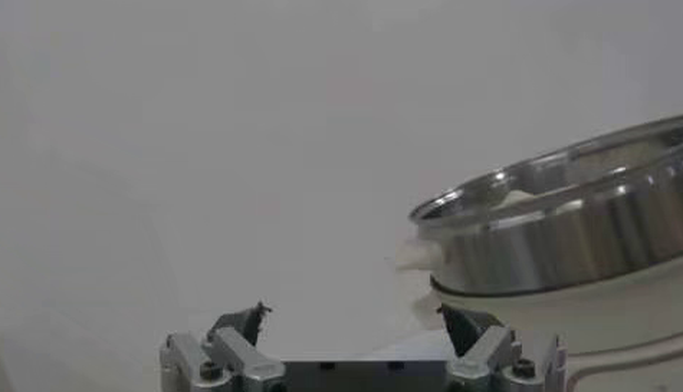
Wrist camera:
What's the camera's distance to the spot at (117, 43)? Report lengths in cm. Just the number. 66
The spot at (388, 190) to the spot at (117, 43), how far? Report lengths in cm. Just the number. 45
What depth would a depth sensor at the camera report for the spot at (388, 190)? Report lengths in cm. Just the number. 74
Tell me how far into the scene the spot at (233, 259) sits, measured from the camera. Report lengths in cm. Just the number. 70
